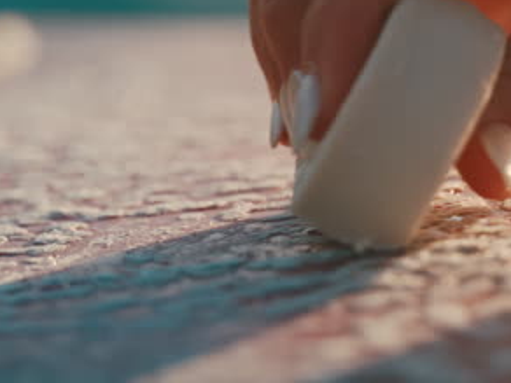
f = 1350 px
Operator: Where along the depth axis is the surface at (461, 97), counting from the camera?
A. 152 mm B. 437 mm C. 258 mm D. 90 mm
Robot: C. 258 mm
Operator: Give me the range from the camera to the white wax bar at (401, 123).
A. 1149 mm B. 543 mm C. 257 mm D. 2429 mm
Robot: C. 257 mm
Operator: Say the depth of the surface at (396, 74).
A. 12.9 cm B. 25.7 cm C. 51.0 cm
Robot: B. 25.7 cm
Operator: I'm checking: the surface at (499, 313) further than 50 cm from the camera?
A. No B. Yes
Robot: A. No
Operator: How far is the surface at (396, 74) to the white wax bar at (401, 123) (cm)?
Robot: 0.9 cm
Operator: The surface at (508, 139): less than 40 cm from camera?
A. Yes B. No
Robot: A. Yes
